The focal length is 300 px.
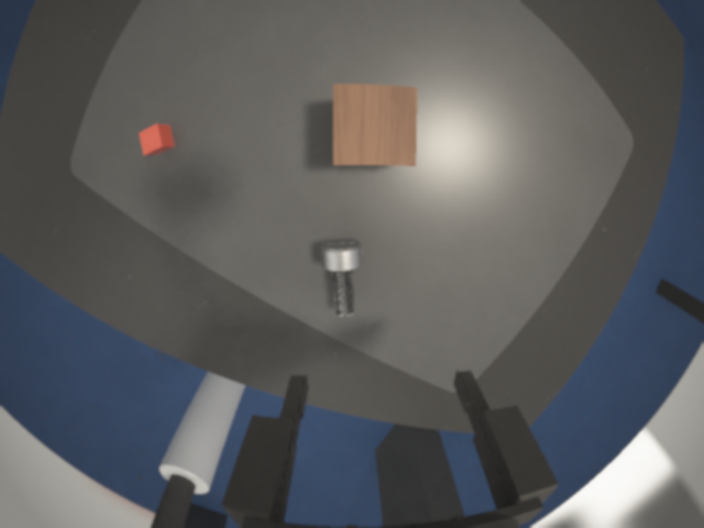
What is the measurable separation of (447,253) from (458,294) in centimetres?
4.1

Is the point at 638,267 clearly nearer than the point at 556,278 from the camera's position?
No

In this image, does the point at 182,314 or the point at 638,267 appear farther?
the point at 638,267

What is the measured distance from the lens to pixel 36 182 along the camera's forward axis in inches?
7.50

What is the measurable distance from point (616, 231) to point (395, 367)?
0.287m

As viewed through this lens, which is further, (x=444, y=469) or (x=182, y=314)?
(x=444, y=469)

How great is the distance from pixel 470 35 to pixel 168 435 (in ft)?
7.717

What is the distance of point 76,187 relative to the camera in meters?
0.199

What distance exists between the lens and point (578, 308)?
263mm

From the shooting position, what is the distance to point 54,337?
1.255 metres

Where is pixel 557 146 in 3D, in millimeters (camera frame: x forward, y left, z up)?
(203, -181, 104)

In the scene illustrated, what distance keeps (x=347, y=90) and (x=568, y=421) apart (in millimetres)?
2604

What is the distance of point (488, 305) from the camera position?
0.832ft

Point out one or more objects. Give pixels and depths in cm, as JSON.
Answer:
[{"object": "bolt", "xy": [343, 279], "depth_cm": 21.6}, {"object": "block", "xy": [374, 125], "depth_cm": 15.6}, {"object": "cube", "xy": [157, 139], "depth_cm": 17.6}]

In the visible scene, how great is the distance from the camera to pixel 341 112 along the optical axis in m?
0.152

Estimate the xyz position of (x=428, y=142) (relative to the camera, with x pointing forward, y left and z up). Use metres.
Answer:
(0.204, -0.057, 0.091)

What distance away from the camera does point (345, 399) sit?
28.8 cm

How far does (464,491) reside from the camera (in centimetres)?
187.4
